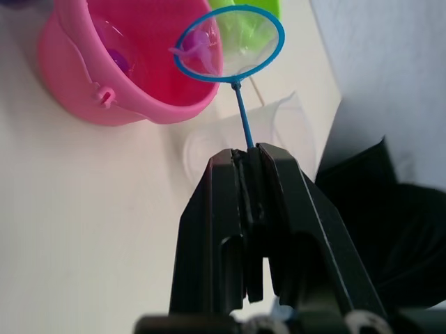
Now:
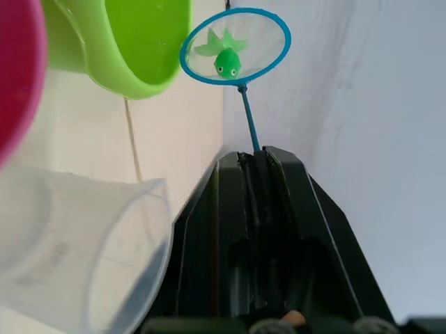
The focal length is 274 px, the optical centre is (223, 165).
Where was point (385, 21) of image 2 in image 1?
out of view
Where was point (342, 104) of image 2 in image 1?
[413, 34]
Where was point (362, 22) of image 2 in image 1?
out of view
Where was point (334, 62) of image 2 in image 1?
out of view
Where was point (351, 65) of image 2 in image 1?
out of view
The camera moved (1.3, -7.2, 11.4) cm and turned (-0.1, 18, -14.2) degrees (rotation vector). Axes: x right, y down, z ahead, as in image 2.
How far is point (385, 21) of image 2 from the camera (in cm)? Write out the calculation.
In image 1: out of view, so can't triangulate
Depth by eye ≈ 51.5 cm
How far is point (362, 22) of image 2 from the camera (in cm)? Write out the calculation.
In image 1: out of view, so can't triangulate
Depth by eye ≈ 52.7 cm
